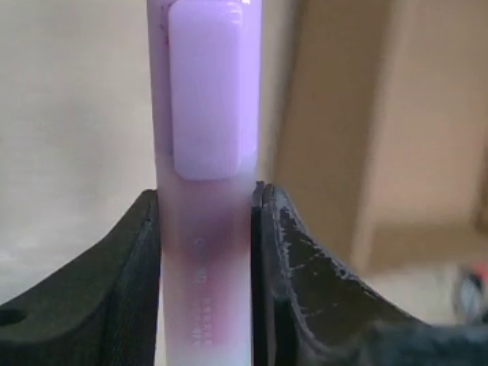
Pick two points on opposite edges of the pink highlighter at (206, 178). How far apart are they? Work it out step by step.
Actual size ≈ 2.2 cm
Edge pixels: (158, 178), (255, 178)
Size in pixels = 255 − 158 = 97 px
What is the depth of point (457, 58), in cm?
42.1
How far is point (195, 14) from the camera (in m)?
0.116
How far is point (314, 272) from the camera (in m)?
0.090
